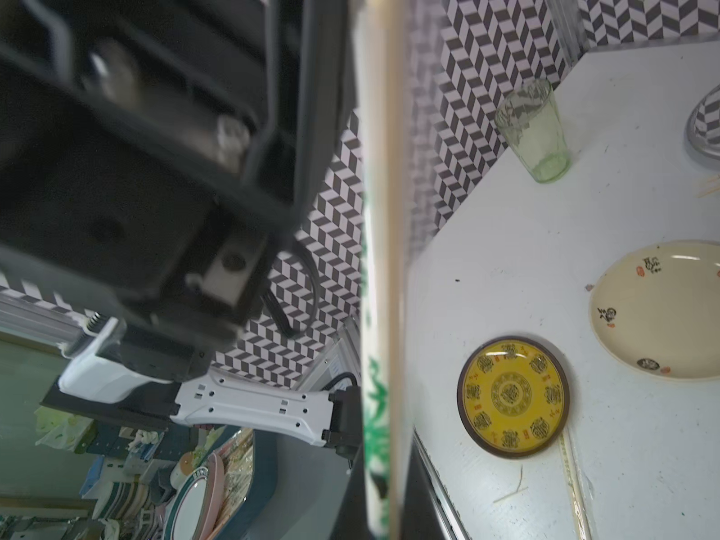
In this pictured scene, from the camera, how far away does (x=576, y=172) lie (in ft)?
1.605

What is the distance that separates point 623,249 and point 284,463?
710 millimetres

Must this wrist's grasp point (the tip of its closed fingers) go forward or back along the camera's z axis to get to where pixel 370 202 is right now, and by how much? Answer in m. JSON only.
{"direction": "back", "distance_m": 0.048}

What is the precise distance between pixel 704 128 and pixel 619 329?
0.275 meters

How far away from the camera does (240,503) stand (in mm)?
611

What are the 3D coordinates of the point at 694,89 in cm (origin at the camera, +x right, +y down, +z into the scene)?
(47.5, -24.0, 42.4)

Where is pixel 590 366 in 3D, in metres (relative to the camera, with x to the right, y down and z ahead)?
(0.278, 0.109, 0.354)

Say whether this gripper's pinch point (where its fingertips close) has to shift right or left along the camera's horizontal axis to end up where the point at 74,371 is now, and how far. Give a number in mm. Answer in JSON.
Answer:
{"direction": "left", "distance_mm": 282}

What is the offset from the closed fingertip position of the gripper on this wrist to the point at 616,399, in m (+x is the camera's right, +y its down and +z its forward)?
(0.282, 0.081, 0.230)

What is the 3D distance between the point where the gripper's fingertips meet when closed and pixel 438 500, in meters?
0.405

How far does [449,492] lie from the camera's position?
39.6 centimetres

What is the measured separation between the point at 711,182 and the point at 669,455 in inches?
12.10

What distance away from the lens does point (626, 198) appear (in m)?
0.417

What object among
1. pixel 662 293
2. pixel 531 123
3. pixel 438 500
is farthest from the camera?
pixel 531 123

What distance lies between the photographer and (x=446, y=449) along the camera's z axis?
42.6cm

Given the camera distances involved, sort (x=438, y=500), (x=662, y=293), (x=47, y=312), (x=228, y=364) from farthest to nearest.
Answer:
(x=228, y=364) > (x=47, y=312) > (x=438, y=500) > (x=662, y=293)

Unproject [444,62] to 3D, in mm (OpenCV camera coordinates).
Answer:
(152, -345, 548)

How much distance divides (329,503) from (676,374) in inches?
20.70

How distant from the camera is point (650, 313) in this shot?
1.101 ft

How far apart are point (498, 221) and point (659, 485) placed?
0.394 meters

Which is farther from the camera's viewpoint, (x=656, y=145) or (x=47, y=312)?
(x=47, y=312)

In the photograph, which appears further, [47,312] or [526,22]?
[526,22]

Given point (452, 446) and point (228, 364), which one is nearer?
point (452, 446)

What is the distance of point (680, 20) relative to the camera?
46.2cm

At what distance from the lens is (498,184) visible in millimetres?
600

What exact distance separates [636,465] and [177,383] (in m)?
0.507

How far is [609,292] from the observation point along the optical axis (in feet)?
1.211
